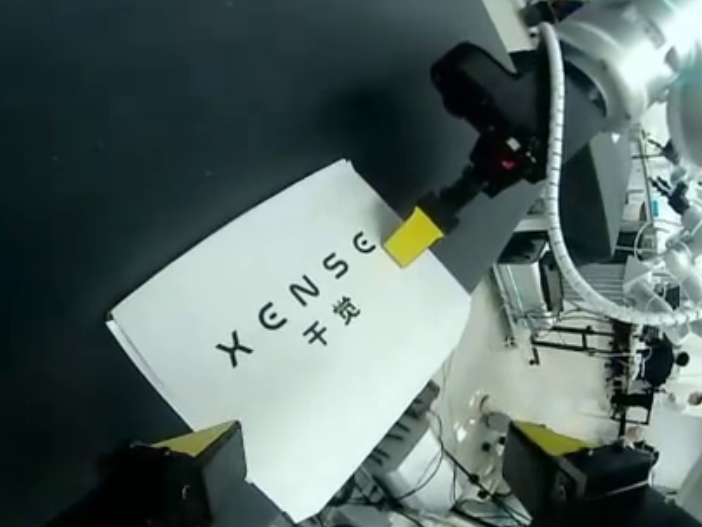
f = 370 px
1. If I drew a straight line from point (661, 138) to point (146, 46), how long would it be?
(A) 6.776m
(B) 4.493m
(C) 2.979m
B
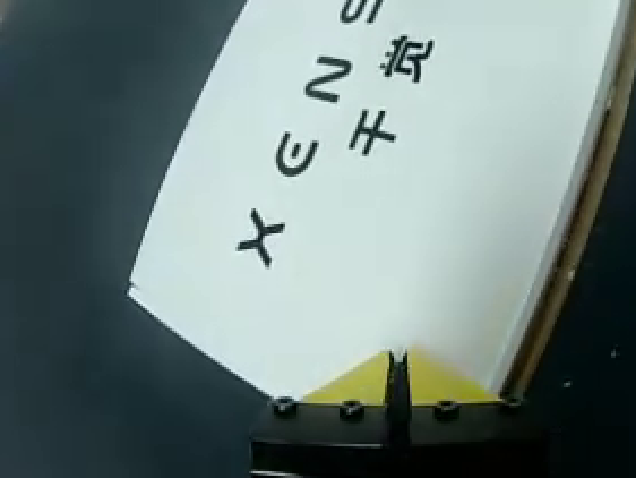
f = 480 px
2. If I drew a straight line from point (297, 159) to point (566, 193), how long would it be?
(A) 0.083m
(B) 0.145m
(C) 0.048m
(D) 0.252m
A
